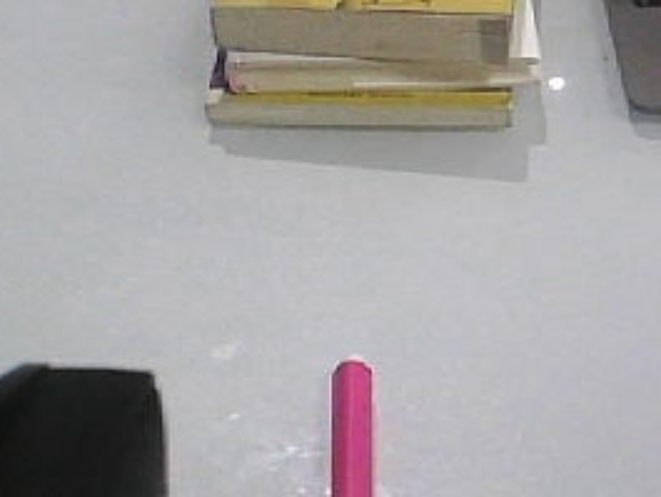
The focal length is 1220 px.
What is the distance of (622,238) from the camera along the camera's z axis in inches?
21.79

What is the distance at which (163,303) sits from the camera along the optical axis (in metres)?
0.544

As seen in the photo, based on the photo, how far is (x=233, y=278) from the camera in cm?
55.1

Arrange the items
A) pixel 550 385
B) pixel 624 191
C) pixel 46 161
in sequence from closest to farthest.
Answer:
pixel 550 385, pixel 624 191, pixel 46 161

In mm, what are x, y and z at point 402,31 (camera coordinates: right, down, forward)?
(34, -104, 584)

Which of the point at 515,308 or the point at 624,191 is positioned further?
the point at 624,191

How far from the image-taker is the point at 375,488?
469 mm

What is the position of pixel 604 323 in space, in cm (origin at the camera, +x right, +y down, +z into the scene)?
(11.7, 3.3, 51.8)

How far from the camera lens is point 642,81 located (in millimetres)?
623

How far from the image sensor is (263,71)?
24.02 inches

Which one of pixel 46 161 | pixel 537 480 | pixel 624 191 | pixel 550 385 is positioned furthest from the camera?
pixel 46 161

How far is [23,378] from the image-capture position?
106mm

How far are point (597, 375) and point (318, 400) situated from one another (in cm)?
11.5

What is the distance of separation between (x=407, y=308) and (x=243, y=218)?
9.5 centimetres

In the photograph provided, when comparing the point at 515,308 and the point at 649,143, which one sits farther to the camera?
the point at 649,143

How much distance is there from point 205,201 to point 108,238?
0.047m

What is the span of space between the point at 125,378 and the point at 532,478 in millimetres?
380

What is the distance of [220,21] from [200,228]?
0.103m

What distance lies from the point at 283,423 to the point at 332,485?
40 mm

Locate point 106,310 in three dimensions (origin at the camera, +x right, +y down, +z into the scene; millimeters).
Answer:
(-94, 26, 543)

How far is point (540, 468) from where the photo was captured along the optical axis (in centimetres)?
47.0

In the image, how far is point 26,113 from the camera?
64.1cm
